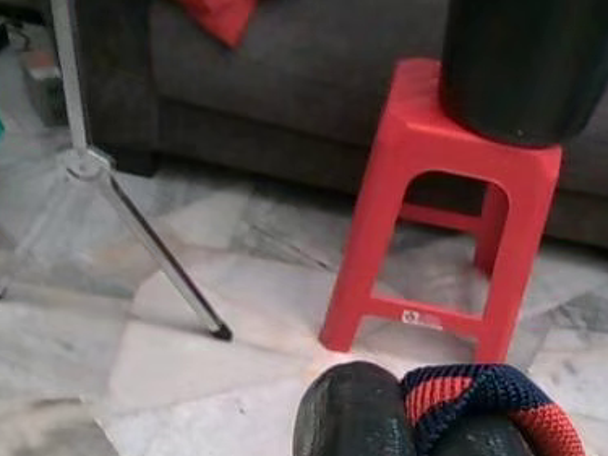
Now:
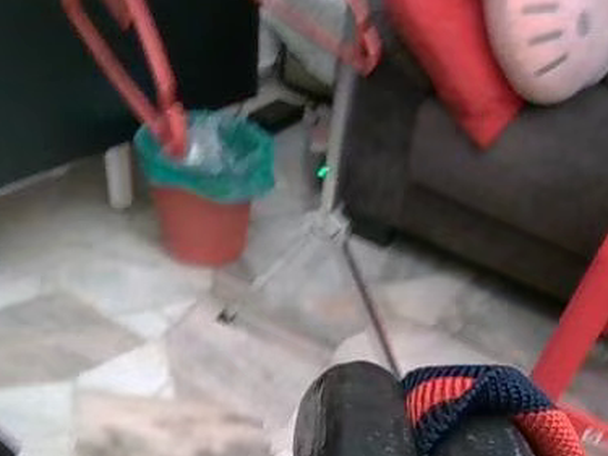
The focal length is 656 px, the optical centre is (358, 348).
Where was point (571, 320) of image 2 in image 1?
[366, 211]
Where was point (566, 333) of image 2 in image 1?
[364, 225]
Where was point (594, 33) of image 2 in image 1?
out of view
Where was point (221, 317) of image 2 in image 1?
out of view
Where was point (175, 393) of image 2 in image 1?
out of view
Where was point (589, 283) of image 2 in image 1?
[376, 171]
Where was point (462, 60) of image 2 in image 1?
out of view
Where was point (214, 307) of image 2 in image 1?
out of view
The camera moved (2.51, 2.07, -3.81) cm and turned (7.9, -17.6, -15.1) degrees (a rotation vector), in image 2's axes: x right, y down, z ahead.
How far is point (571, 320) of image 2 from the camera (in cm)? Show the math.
In image 1: (366, 211)
Lens distortion: small
Corrected for the turn = (366, 211) rotated by (-7.9, 17.6, 15.1) degrees = (596, 332)
Disparity in x = 596 - 571 = 25 px
Pixels from centre = 596 - 358 = 238 px
Depth = (focal length * move right - pixels from centre * move ahead) / disparity = (656 * 2.51 - 238 * (-3.81)) / 25 = (1646.56 - (-906.78)) / 25 = 2553.34 / 25 = 102.1 cm
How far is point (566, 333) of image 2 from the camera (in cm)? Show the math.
In image 1: (364, 225)
Lens distortion: small
Corrected for the turn = (364, 225) rotated by (-7.9, 17.6, 15.1) degrees = (591, 346)
Disparity in x = 591 - 566 = 25 px
Pixels from centre = 591 - 358 = 233 px
Depth = (focal length * move right - pixels from centre * move ahead) / disparity = (656 * 2.51 - 233 * (-3.81)) / 25 = (1646.56 - (-887.73)) / 25 = 2534.29 / 25 = 101.4 cm
